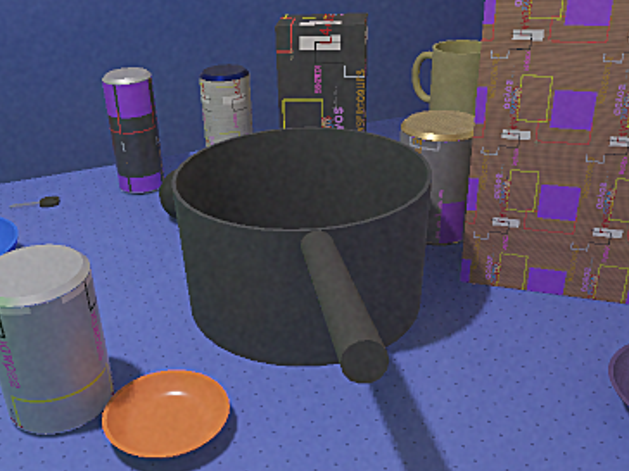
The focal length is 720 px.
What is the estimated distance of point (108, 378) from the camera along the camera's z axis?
1.601ft

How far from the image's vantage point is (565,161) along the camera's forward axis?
561mm

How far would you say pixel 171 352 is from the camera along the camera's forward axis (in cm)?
55.0

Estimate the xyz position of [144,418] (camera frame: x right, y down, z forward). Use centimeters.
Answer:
(-11.7, 12.4, 48.0)

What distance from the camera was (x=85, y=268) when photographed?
45.2 centimetres

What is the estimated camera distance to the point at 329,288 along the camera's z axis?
384 millimetres

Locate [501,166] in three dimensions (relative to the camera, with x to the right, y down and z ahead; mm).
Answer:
(142, -53, 577)

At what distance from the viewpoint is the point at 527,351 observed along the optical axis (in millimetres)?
549

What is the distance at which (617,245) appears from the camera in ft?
1.905

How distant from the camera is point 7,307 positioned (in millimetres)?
418

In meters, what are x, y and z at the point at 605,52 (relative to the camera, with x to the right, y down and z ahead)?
(0.197, -0.125, 0.519)

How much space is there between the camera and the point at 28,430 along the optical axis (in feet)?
1.532
